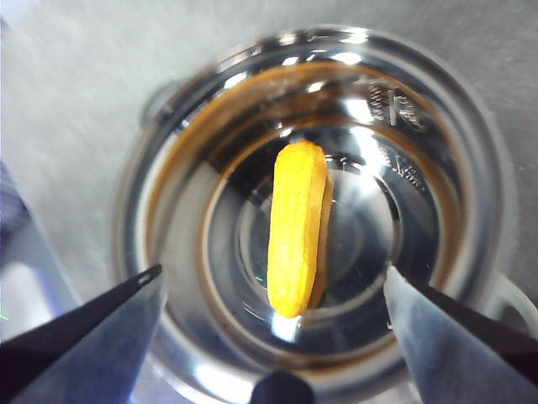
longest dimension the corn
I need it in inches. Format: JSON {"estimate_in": 5.1}
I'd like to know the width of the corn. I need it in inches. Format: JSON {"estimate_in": 1.4}
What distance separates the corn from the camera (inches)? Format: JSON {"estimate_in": 10.4}
